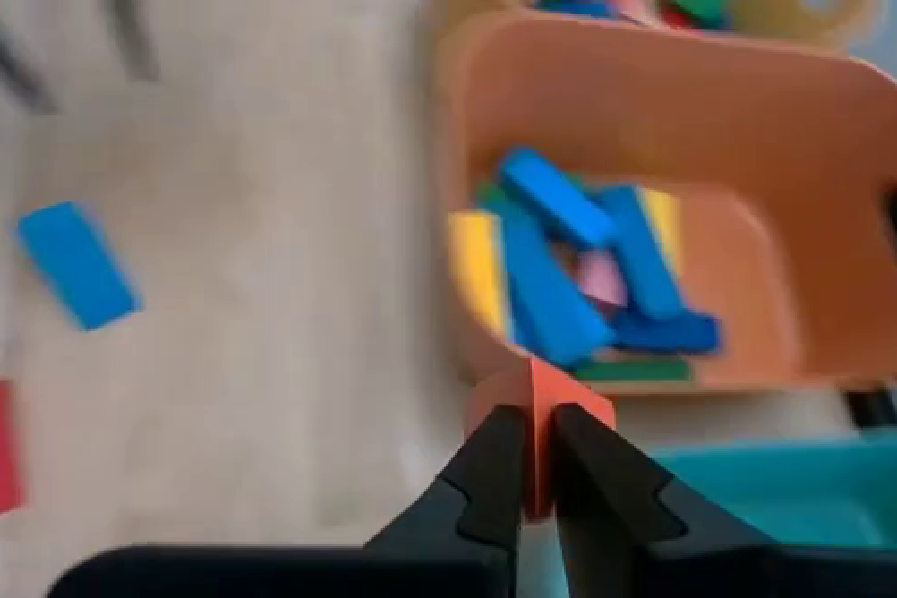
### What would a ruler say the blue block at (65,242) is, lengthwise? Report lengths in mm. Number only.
67

